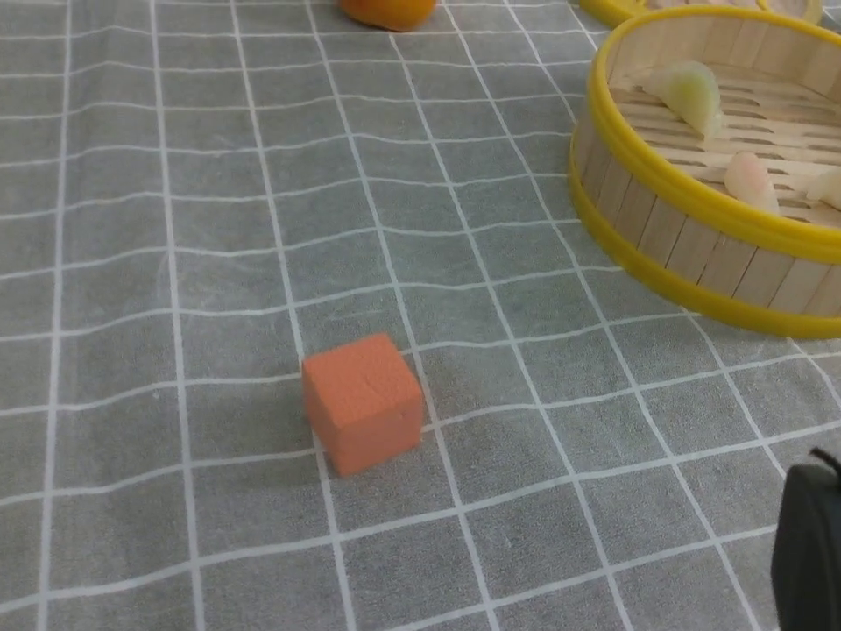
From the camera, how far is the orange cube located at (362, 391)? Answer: 0.30 m
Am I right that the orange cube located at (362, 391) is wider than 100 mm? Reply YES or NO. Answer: NO
